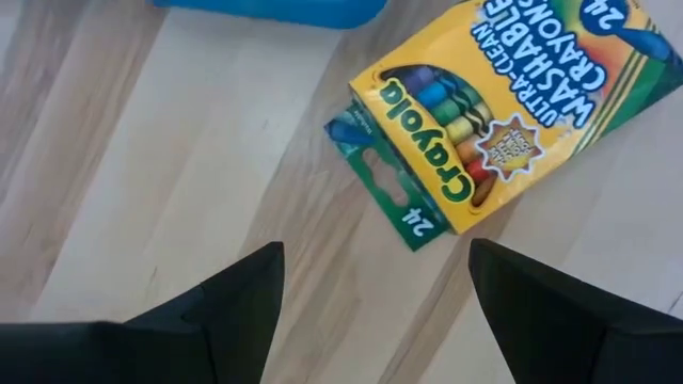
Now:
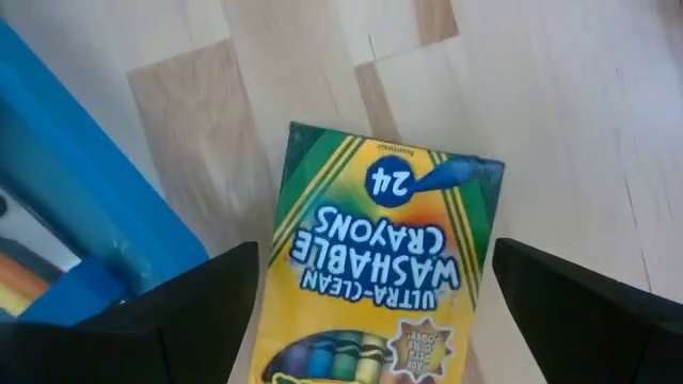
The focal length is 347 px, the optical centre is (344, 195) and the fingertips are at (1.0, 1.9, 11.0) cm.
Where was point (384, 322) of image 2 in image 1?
[504, 105]
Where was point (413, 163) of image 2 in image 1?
[632, 14]
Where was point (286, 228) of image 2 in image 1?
out of view
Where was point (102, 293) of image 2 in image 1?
out of view
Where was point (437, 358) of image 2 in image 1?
[514, 164]
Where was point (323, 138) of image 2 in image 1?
out of view
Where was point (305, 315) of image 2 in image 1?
[455, 53]
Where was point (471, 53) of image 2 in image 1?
out of view
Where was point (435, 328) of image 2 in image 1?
[535, 141]
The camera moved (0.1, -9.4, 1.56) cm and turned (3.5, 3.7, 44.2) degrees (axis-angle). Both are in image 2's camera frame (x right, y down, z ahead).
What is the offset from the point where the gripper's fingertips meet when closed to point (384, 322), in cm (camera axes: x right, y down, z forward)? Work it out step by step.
In image 1: (504, 105)
Lens distortion: small
Without the rotation = (504, 105) rotated by (-3.5, -3.7, -44.2) degrees = (382, 53)
Parallax in y = 53 - 322 = -269 px
Pixels from centre = 53 - 195 = -142 px
Depth = (focal length · move down - pixels from centre · move ahead) / parallax = (347 · (-9.4) - (-142) · 1.56) / (-269) = (-3261.8 - (-221.52)) / (-269) = -3040.28 / (-269) = 11.3 cm
Right of the camera = (x - centre x) · depth / focal length = (384 - 344) · 11.3 / 347 = 1.3 cm
Down from the camera = (y - centre y) · depth / focal length = (322 - 195) · 11.3 / 347 = 4.1 cm
Offset = (right, down, depth) - fingertips = (1.3, 4.1, 11.3) - (1.0, 1.9, 11.0) = (0.3, 2.2, 0.3) cm
Is that point where the fingertips would close? no
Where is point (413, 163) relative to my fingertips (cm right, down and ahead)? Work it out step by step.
In image 1: (632, 14)
Lens distortion: small
Without the rotation = (632, 14) rotated by (-3.5, -3.7, -44.2) degrees = (406, -85)
Parallax in y = -85 - 163 = -248 px
Pixels from centre = -85 - 195 = -280 px
Depth = (focal length · move down - pixels from centre · move ahead) / parallax = (347 · (-9.4) - (-280) · 1.56) / (-248) = (-3261.8 - (-436.8)) / (-248) = -2825 / (-248) = 11.4 cm
Right of the camera = (x - centre x) · depth / focal length = (413 - 344) · 11.4 / 347 = 2.3 cm
Down from the camera = (y - centre y) · depth / focal length = (163 - 195) · 11.4 / 347 = -1.1 cm
Offset = (right, down, depth) - fingertips = (2.3, -1.1, 11.4) - (1.0, 1.9, 11.0) = (1.3, -3.0, 0.4) cm
Is that point where the fingertips would close? no
